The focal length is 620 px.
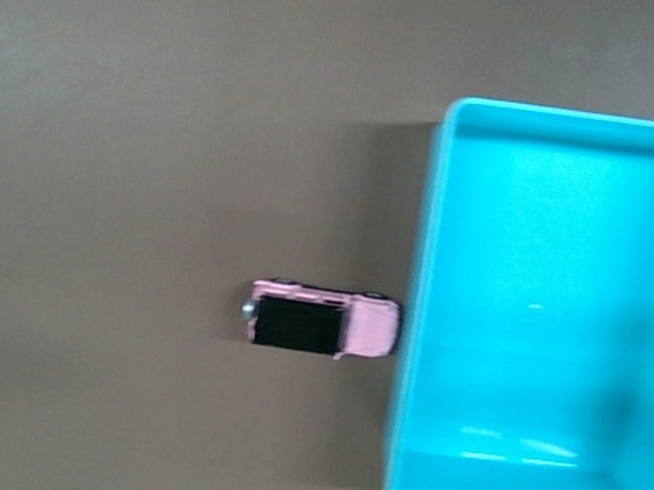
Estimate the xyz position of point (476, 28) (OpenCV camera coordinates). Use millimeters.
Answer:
(121, -176, 517)

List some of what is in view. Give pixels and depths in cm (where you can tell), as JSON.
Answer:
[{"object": "turquoise bin", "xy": [422, 316]}, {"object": "pink jeep toy", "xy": [318, 322], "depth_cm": 50.4}]

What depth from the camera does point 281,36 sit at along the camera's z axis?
515mm

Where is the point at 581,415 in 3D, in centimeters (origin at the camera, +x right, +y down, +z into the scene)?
(23.2, 15.6, 56.2)

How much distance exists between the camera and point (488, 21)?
517 mm

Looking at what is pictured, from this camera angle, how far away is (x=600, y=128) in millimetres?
444

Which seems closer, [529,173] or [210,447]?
[529,173]

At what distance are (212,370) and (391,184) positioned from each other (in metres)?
0.231

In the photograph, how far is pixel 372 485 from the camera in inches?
22.67

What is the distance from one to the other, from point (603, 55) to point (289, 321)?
33.8 cm

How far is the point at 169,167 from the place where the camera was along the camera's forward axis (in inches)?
20.82

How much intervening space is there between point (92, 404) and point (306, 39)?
0.376 meters

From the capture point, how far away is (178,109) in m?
0.522

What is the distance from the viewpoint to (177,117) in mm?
523

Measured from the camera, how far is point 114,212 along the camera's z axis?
533 mm

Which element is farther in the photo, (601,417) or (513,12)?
(601,417)

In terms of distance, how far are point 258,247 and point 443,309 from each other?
17.1 cm
